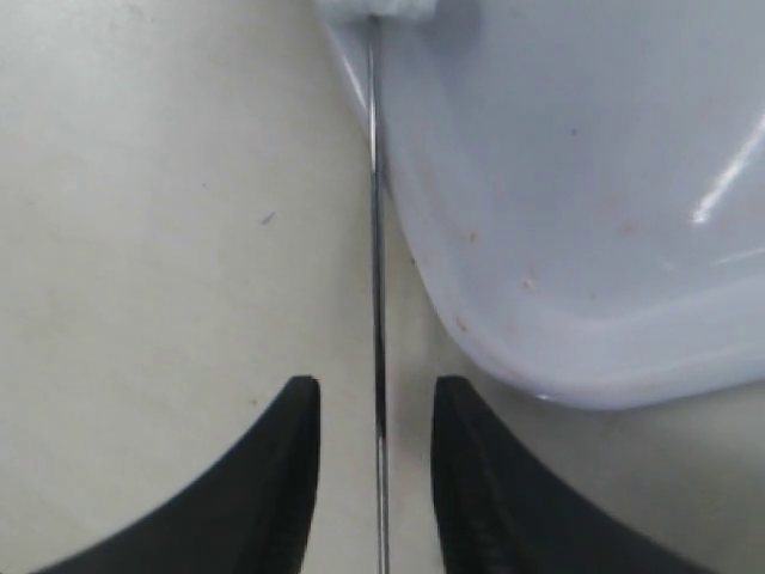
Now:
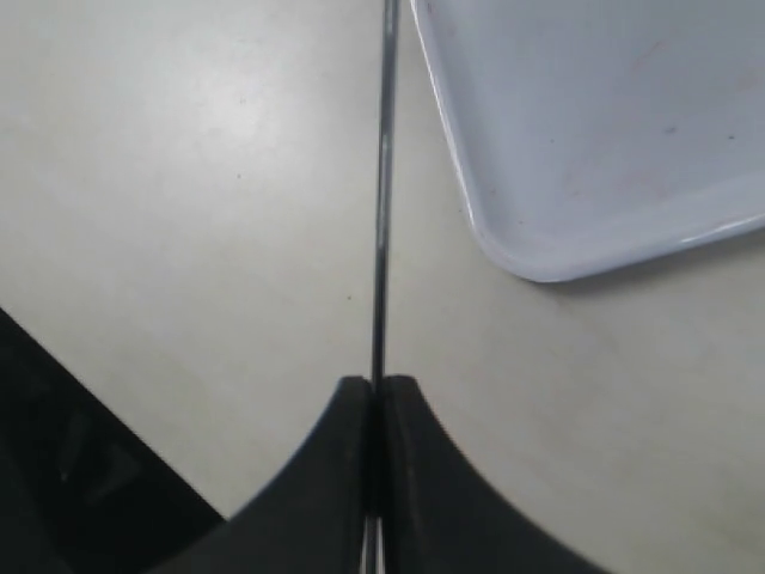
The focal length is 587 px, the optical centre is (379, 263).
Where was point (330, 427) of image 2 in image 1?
on the gripper
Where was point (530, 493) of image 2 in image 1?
out of view
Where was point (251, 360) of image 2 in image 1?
[126, 490]
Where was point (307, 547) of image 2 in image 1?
on the gripper
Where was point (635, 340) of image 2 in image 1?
[746, 482]
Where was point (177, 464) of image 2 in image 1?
out of view
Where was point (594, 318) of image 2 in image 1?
[673, 446]
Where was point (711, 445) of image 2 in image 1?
out of view
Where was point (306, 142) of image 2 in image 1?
[119, 138]
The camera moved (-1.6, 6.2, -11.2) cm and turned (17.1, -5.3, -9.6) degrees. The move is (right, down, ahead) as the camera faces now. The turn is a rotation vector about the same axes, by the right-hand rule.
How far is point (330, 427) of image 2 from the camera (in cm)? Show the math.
Match in image 1: it moves with the camera, so can't triangulate
Depth ≈ 9.4 cm
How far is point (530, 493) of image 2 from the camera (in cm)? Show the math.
Match in image 1: out of view, so can't triangulate
Depth ≈ 21.2 cm
